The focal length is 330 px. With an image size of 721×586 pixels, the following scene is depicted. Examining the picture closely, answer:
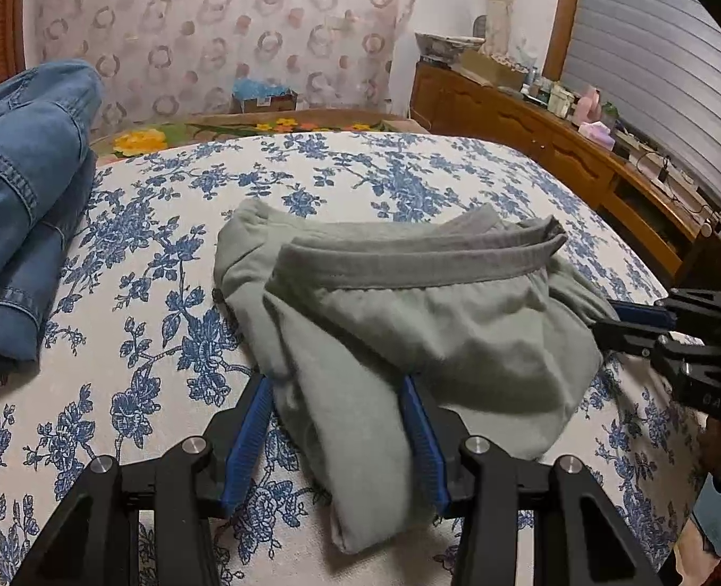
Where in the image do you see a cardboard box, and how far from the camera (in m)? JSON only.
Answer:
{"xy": [265, 100], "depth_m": 1.486}

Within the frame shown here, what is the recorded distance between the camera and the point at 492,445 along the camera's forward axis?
75mm

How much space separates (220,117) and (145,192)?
3.760 feet

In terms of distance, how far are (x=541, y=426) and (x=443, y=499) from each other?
3.08 inches

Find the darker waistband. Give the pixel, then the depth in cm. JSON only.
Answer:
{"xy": [413, 265], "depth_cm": 12.3}

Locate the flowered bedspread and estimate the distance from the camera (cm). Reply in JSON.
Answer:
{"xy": [142, 319], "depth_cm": 13.7}

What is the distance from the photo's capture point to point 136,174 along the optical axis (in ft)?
0.765

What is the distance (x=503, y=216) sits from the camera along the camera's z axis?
0.263 meters

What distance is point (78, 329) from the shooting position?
4.85 inches

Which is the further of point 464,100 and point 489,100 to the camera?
point 464,100

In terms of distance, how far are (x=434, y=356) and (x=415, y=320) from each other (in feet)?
0.048

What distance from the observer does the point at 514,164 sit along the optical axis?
1.235ft

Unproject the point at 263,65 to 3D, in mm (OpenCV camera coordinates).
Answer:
(-517, -1297, 1487)

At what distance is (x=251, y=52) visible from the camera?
4.617 ft

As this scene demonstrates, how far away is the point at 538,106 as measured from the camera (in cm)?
128.6

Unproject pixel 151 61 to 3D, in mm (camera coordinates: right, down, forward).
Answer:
(-1094, -1279, 1179)

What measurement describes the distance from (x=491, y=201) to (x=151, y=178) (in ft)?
0.987

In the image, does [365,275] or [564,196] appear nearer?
[365,275]

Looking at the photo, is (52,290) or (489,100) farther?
(489,100)

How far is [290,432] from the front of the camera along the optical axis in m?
0.110

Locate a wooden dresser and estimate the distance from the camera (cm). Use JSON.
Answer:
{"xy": [557, 132], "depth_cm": 108.1}
